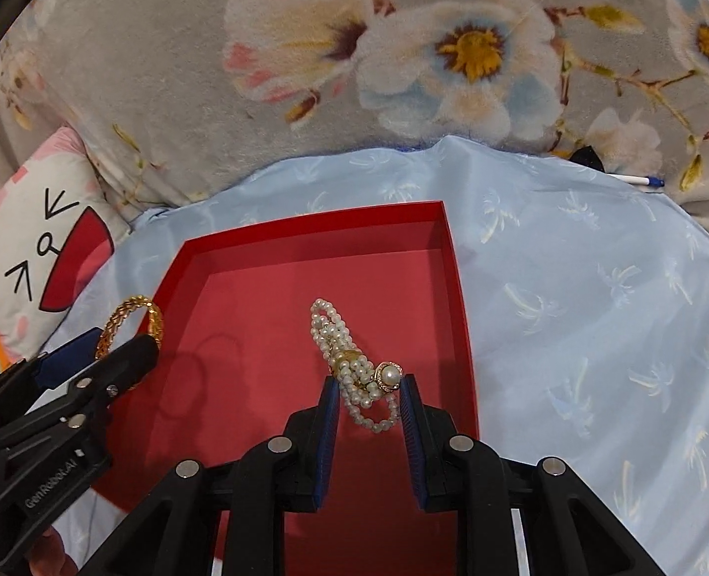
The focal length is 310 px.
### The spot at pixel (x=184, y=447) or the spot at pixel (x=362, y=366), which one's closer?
The spot at pixel (x=362, y=366).

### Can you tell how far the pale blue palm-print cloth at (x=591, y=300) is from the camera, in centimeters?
About 18.3 centimeters.

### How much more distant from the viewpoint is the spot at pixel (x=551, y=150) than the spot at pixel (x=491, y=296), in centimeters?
About 8.9 centimeters.

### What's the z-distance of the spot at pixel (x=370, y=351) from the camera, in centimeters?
About 20.7 centimeters.

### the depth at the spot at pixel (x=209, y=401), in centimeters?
About 20.5 centimeters.

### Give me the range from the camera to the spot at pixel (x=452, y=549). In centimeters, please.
About 11.3 centimeters.

